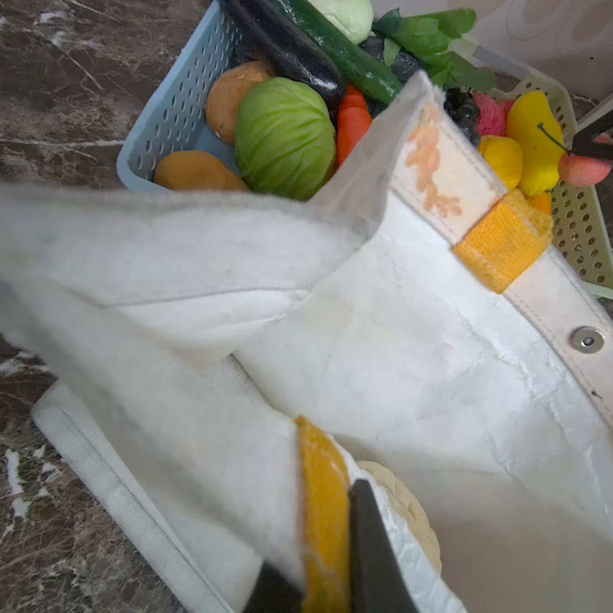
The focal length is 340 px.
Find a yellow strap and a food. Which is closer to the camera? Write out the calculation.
Yellow strap: pixel (325, 471), depth ≈ 8.1 cm
Food: pixel (284, 131), depth ≈ 25.4 cm
Comparison: 8.1 < 25.4
Answer: yellow strap
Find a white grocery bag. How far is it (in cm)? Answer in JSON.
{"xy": [342, 326], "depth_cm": 22.6}
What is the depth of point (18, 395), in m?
0.227
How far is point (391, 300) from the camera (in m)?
0.194
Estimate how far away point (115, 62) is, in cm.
33.2
